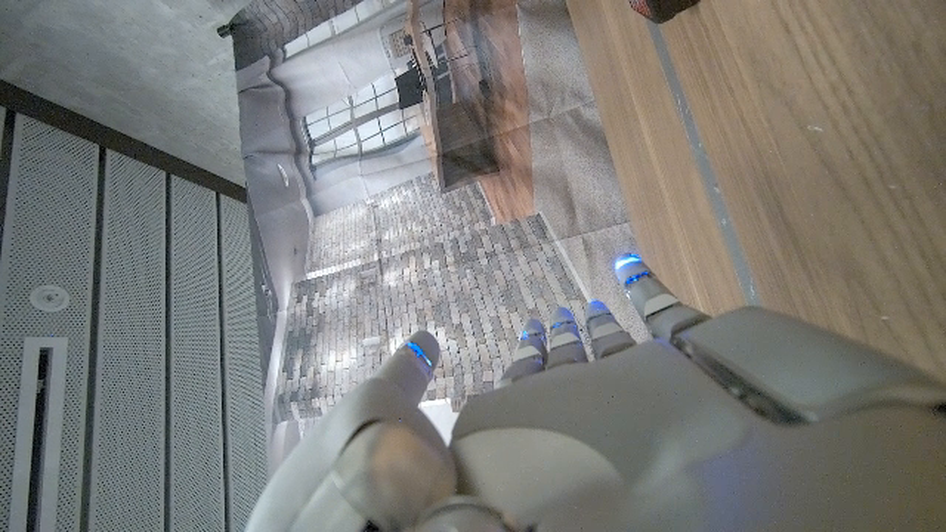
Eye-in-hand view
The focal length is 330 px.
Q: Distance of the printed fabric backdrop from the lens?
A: ~65.3 cm
